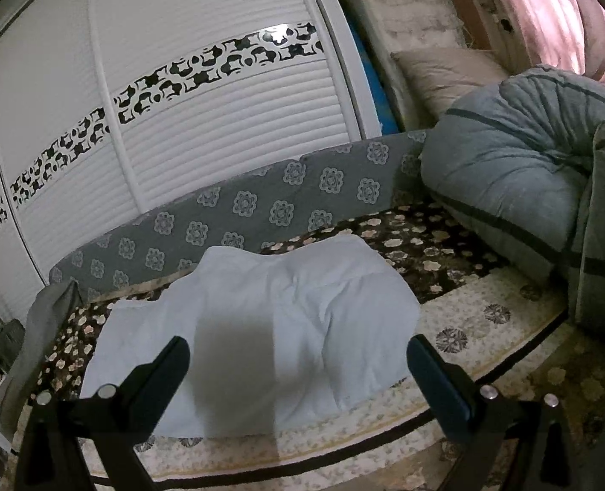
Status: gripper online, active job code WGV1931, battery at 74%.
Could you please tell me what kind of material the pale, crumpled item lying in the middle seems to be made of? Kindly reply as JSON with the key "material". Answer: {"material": "fabric"}
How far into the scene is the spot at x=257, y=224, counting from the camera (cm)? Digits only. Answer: 79.4
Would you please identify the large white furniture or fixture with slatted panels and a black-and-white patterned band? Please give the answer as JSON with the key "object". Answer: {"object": "wardrobe with sliding doors"}
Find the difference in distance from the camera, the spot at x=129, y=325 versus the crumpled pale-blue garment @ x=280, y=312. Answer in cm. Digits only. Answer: 7.5
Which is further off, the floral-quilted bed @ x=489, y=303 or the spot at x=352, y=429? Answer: floral-quilted bed @ x=489, y=303
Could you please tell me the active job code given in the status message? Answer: The active job code is WGV1931.
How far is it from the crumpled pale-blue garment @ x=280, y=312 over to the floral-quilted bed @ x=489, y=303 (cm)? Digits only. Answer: 34.9
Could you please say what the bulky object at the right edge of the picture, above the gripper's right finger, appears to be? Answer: A bundled grey quilt
